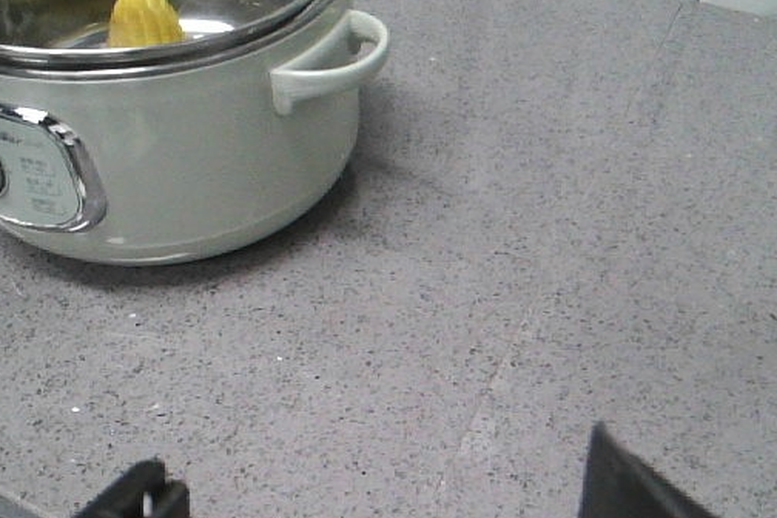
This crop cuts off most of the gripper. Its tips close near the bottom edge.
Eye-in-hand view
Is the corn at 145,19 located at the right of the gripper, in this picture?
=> no
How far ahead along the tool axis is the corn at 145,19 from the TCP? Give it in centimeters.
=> 38.3 centimeters
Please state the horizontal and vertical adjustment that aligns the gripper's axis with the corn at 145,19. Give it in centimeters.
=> left by 13.6 centimeters, then up by 6.8 centimeters
